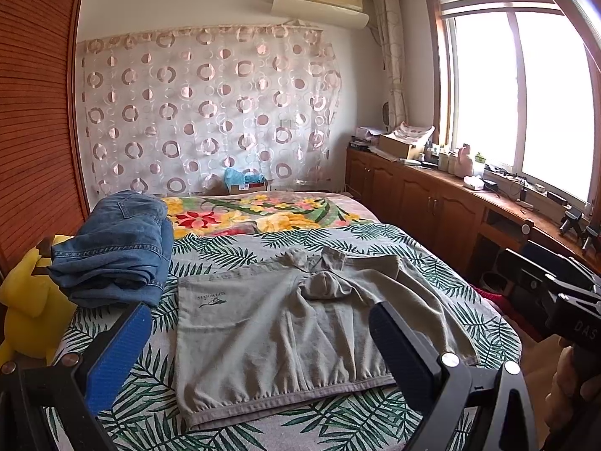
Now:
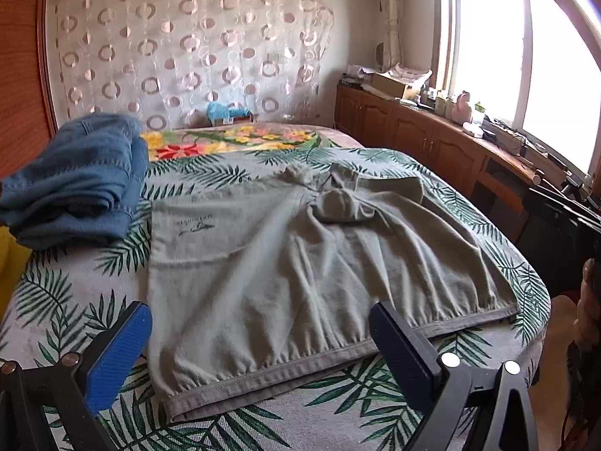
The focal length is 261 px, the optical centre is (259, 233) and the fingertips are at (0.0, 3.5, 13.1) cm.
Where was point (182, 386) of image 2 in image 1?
[198, 408]
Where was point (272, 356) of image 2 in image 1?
[260, 393]
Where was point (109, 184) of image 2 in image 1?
[146, 265]
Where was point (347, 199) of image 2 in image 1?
[329, 281]
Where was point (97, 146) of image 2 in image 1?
[135, 232]
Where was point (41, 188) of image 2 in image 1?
[92, 262]
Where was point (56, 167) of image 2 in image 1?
[102, 245]
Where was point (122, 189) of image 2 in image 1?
[156, 269]
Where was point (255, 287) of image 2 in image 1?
[253, 347]
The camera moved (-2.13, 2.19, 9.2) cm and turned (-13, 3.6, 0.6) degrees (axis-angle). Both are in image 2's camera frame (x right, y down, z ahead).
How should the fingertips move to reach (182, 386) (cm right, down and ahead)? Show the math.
Same point in image 1: (198, 408)
Lens distortion: too large to triangulate
Estimated depth: about 13.6 cm
Right of the camera: about -4.8 cm
Down from the camera: about 9.5 cm
Offset = (right, down, depth) - fingertips = (-4.8, 9.5, 13.6) - (0.0, 3.5, 13.1) = (-4.8, 6.0, 0.5) cm
Between the fingers? no
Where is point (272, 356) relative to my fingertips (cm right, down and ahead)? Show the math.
Same point in image 1: (260, 393)
Lens distortion: too large to triangulate
Estimated depth: about 16.0 cm
Right of the camera: about 0.9 cm
Down from the camera: about 8.2 cm
Offset = (right, down, depth) - fingertips = (0.9, 8.2, 16.0) - (0.0, 3.5, 13.1) = (0.9, 4.7, 2.9) cm
Between the fingers? no
